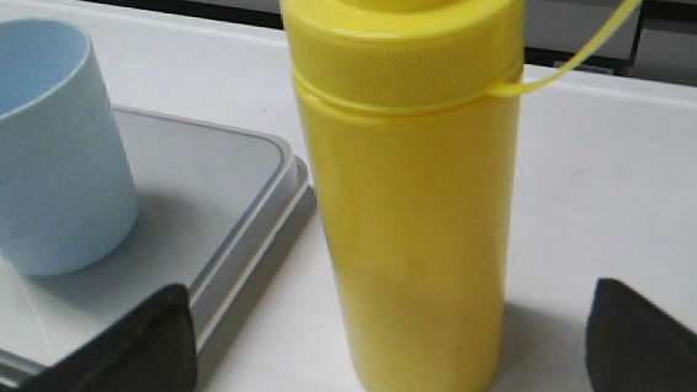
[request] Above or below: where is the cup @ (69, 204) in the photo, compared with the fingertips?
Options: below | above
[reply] above
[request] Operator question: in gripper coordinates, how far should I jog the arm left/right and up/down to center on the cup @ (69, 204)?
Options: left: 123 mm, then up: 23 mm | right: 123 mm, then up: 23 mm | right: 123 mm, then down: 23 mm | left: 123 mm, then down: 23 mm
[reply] left: 123 mm, then down: 23 mm
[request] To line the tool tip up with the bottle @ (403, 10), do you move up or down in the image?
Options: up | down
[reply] up
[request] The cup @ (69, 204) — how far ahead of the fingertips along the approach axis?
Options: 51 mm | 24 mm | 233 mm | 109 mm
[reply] 109 mm
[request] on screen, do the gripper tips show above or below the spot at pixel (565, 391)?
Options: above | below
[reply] above
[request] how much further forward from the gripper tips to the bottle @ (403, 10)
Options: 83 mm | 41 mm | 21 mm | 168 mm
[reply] 41 mm
